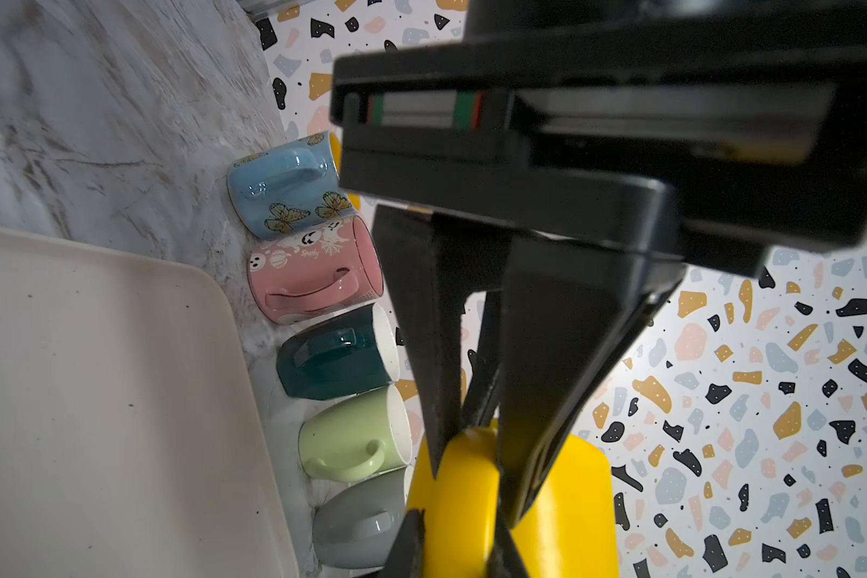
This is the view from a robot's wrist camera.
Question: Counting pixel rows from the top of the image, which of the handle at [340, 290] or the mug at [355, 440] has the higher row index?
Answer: the mug

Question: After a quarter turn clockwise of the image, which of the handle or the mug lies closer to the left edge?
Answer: the mug

